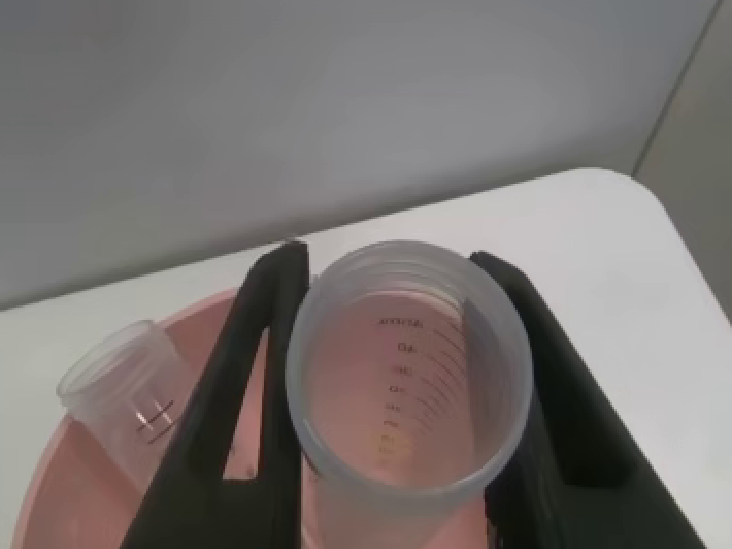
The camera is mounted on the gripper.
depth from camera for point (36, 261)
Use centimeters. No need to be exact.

26 centimeters

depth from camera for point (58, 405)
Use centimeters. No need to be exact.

26 centimeters

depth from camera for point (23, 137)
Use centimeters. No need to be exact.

21 centimeters

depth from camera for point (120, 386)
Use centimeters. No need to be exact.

18 centimeters

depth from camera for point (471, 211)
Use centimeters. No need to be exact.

29 centimeters

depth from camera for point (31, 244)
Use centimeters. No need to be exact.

25 centimeters

